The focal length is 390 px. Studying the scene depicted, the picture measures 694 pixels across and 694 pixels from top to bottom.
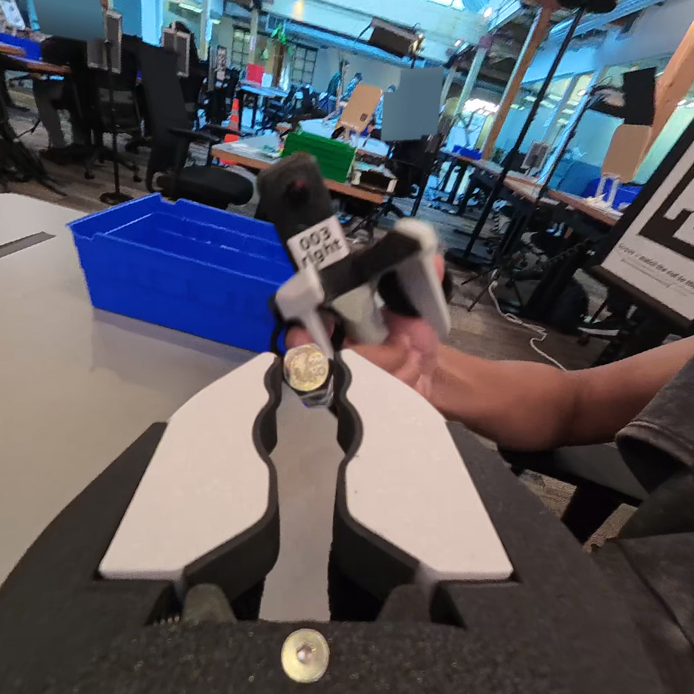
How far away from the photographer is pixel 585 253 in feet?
9.469

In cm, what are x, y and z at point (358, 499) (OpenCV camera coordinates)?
(0.2, 3.0, 7.2)

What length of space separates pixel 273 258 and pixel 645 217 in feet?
2.084

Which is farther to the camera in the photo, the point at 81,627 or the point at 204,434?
the point at 204,434

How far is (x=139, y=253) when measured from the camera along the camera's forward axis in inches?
16.35

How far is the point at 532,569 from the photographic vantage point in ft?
0.205

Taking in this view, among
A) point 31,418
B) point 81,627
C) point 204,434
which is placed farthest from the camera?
point 31,418

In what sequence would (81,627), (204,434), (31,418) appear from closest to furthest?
(81,627), (204,434), (31,418)

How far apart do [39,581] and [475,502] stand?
0.075 m

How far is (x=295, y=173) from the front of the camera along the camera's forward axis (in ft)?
0.897

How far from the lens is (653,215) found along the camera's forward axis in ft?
2.388

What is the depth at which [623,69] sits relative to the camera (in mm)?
5524

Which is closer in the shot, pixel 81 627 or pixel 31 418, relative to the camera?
pixel 81 627

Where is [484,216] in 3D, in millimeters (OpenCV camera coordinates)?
(1277, -1229, 4072)

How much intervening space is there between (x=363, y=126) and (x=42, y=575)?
270.1 centimetres

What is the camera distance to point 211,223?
606 millimetres

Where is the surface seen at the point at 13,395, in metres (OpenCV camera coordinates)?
(-0.302, 0.045, 0.318)

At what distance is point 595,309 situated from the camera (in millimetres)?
3629

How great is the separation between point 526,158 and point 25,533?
6320mm

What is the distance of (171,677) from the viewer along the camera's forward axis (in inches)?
1.62

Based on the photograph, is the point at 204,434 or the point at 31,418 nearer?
the point at 204,434

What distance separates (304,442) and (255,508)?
1.038 feet

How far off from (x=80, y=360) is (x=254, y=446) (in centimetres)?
39.8
